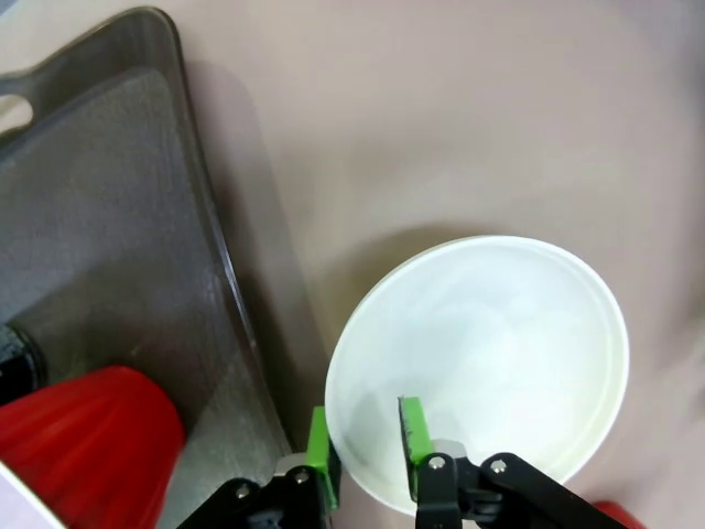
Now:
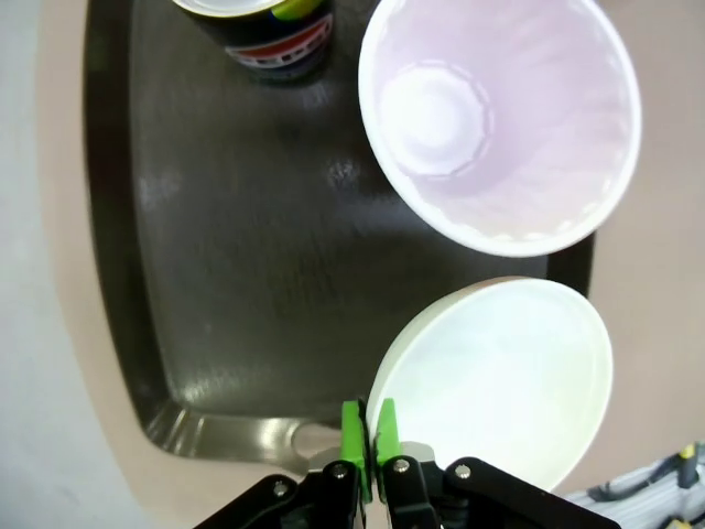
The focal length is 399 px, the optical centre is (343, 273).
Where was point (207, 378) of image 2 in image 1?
out of view
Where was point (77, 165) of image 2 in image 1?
out of view
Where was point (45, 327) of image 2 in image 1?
out of view
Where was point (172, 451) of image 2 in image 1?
out of view
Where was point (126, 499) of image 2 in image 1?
out of view
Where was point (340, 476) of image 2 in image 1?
on the gripper
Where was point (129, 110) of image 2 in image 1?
out of view
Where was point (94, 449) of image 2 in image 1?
out of view
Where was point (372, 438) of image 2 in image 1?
on the gripper
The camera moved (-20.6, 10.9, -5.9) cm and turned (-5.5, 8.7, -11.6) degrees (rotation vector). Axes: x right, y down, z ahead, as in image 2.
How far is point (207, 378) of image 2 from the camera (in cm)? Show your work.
Match in image 1: out of view, so can't triangulate
Depth ≈ 24.9 cm
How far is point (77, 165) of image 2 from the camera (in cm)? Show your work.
Match in image 1: out of view, so can't triangulate
Depth ≈ 20.3 cm
